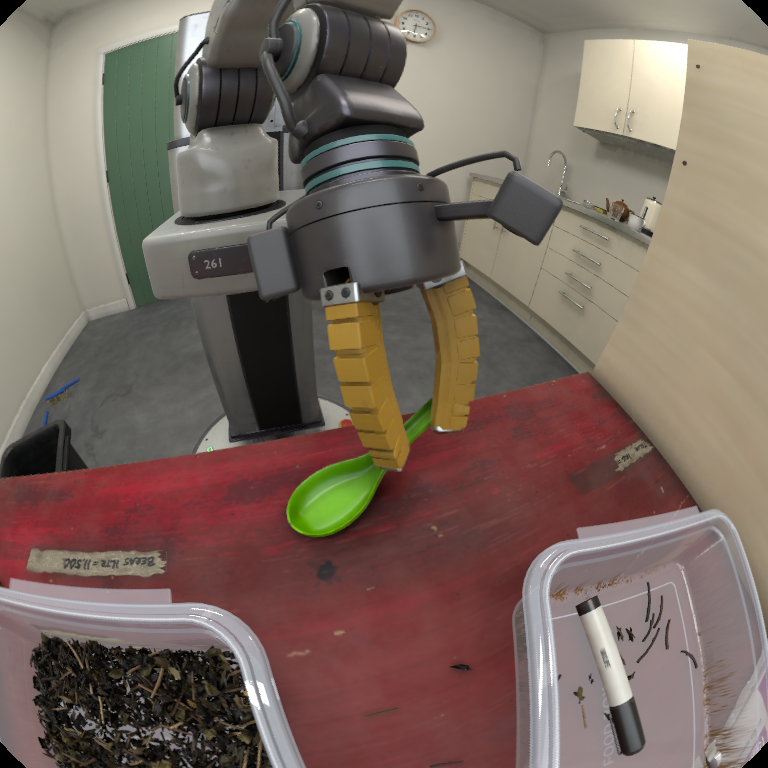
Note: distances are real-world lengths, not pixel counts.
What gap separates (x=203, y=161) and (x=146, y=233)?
2148mm

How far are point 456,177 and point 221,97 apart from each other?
8.021 feet

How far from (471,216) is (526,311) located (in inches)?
86.07

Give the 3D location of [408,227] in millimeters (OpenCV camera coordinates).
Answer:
(10, -65, 120)

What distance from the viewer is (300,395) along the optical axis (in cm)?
82.1

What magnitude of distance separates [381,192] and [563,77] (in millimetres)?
3029

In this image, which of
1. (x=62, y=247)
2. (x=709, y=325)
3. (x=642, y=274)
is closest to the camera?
(x=709, y=325)

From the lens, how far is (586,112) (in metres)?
1.161

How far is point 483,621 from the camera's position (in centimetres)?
15.4

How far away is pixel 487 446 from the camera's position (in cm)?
26.6

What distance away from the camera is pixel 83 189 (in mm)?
1145

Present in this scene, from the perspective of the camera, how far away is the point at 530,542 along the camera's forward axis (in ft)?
0.647

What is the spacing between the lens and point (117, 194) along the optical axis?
4.305 feet

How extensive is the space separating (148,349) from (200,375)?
0.530 m

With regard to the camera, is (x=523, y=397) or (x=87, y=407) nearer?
(x=523, y=397)

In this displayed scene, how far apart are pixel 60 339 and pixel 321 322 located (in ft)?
6.345

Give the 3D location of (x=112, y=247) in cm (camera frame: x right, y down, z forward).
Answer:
(-192.9, -97.0, 151.1)

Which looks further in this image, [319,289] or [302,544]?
[302,544]

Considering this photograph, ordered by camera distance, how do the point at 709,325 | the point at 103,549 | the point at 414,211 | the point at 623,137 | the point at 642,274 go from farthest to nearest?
the point at 623,137
the point at 642,274
the point at 709,325
the point at 103,549
the point at 414,211

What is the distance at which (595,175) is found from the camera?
1568mm

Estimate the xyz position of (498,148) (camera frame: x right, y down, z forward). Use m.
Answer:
(0.950, -1.953, 1.997)

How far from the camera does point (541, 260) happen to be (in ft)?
5.613

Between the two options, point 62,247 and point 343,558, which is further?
point 62,247
